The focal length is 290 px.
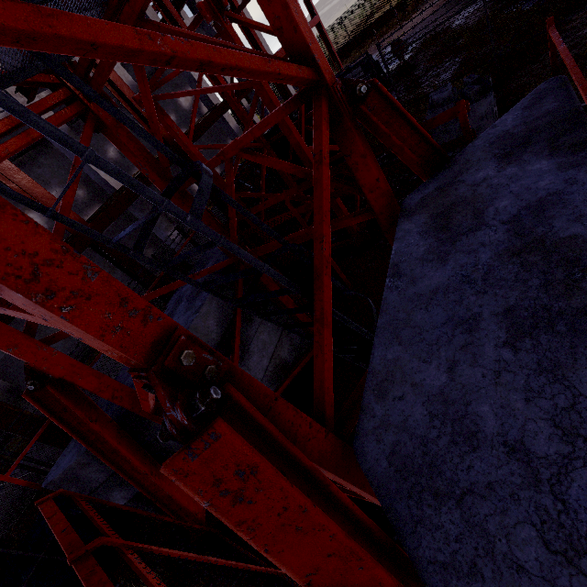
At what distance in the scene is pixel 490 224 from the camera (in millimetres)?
2002

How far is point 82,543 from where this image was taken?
2277 millimetres

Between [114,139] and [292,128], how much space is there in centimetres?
314

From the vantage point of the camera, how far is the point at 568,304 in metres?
1.42

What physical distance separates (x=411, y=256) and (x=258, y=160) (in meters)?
1.81

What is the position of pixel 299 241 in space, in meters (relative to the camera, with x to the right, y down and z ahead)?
(0.07, -0.65, 3.69)

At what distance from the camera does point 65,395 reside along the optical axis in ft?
8.99

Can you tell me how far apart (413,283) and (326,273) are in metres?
0.66

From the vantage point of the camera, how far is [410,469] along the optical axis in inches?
53.9

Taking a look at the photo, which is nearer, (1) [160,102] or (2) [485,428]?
(2) [485,428]

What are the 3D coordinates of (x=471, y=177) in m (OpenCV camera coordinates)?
(1.47, -0.96, 2.42)

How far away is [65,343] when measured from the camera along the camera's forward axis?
12859 millimetres

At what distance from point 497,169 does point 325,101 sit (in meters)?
1.45

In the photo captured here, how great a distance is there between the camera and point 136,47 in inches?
44.3

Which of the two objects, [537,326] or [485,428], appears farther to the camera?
[537,326]

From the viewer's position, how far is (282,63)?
185 centimetres

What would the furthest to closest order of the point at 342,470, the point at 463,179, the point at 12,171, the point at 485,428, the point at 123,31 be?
1. the point at 12,171
2. the point at 463,179
3. the point at 342,470
4. the point at 485,428
5. the point at 123,31

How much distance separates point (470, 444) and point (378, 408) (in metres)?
0.47

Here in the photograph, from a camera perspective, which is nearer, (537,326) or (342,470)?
(537,326)

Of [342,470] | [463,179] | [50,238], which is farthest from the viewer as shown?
[463,179]

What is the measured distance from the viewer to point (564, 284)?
1.48m

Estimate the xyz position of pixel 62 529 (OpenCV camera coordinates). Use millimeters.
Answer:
(-1951, 1998, 2482)

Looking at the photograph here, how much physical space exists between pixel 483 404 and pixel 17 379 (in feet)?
52.0
